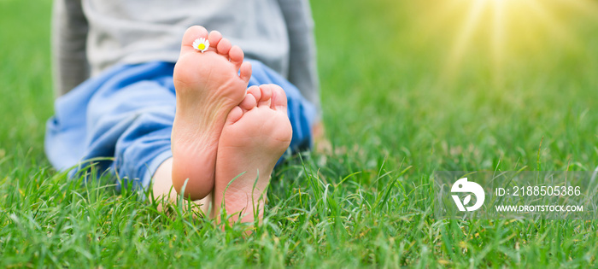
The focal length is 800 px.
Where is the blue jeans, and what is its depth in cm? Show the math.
Position in the image: (140, 119)
Opposite edges: (45, 134), (307, 101)
Apparent size = sqrt((307 - 45)**2 + (134 - 101)**2) = 264 px
Actual size ~ 42.0 cm
Depth = focal length * actual size / apparent size = 800 * 42.0 / 264 = 127.3 cm
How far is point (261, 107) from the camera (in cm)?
106.2
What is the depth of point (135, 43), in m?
1.374
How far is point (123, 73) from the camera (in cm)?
133.4
